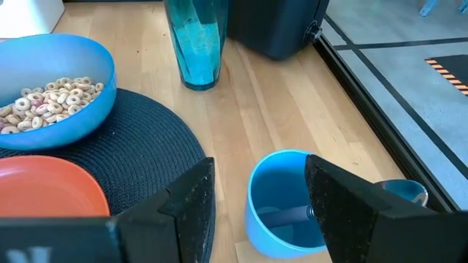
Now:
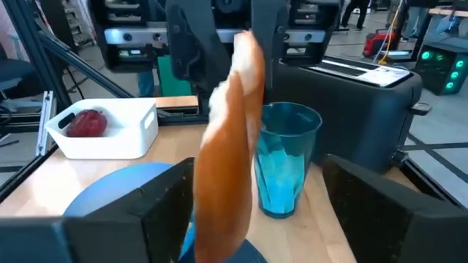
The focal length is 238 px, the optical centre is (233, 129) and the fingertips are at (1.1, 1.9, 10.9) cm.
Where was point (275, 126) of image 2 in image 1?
out of view
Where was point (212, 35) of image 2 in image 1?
out of view
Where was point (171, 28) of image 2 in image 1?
out of view
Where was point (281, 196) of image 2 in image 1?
[200, 66]
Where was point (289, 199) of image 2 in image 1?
[207, 70]
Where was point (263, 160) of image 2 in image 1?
[178, 31]
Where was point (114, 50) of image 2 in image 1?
out of view
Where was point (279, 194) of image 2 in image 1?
[198, 65]
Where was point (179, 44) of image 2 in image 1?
out of view
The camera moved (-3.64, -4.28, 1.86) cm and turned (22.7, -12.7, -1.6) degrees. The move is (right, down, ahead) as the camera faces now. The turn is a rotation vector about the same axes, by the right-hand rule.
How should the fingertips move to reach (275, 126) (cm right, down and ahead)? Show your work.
Match in image 1: out of view, so can't triangulate
Depth ≈ 34.5 cm
Right of the camera = (x - centre x) × depth / focal length = (275 - 233) × 34.5 / 238 = 6.1 cm
Down from the camera = (y - centre y) × depth / focal length = (126 - 129) × 34.5 / 238 = -0.4 cm
From the fingertips = (right, down, depth) - fingertips = (6.1, -0.4, 34.5) - (1.1, 1.9, 10.9) = (5.0, -2.3, 23.6) cm
Between the fingers? no
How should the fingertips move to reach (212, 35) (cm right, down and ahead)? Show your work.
Match in image 1: out of view, so can't triangulate
Depth ≈ 14.8 cm
Right of the camera = (x - centre x) × depth / focal length = (212 - 233) × 14.8 / 238 = -1.3 cm
Down from the camera = (y - centre y) × depth / focal length = (35 - 129) × 14.8 / 238 = -5.8 cm
From the fingertips = (right, down, depth) - fingertips = (-1.3, -5.8, 14.8) - (1.1, 1.9, 10.9) = (-2.4, -7.7, 3.9) cm
Between the fingers? no
